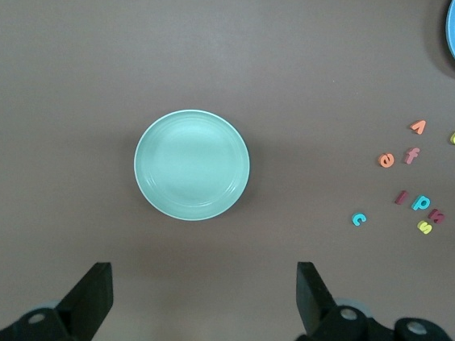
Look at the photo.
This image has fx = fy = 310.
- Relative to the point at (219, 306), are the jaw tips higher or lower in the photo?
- Higher.
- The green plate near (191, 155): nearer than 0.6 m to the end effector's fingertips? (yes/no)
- Yes.
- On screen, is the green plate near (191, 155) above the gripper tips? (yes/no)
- Yes.
